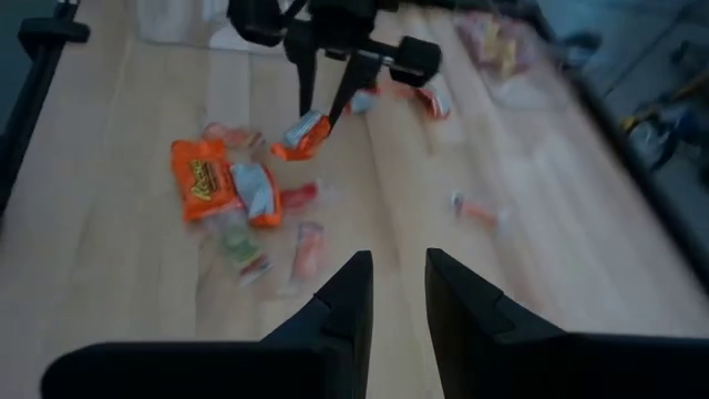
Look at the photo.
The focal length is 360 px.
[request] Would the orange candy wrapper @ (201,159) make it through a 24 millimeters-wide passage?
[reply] no
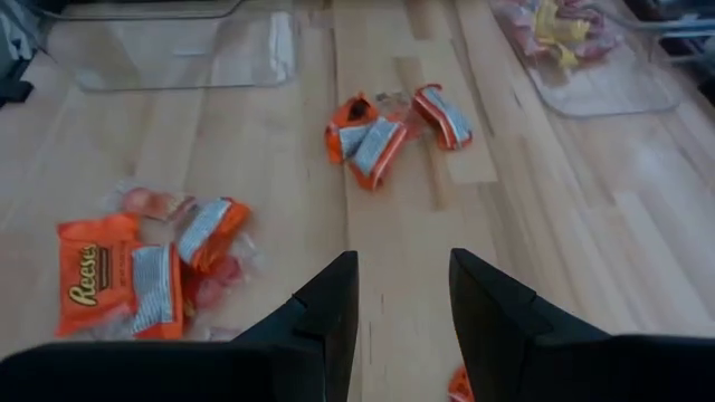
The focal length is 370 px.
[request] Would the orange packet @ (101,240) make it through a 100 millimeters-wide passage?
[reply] yes
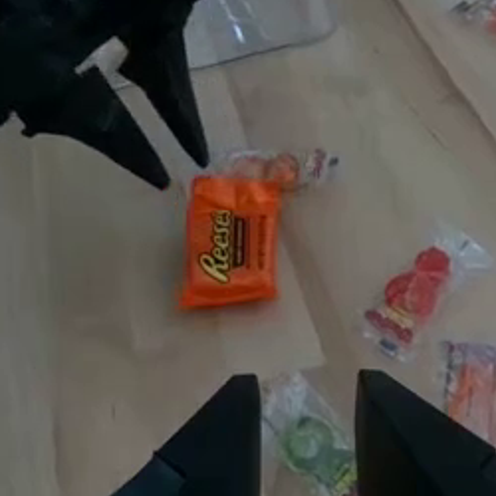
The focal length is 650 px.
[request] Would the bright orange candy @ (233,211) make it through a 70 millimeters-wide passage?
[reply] yes
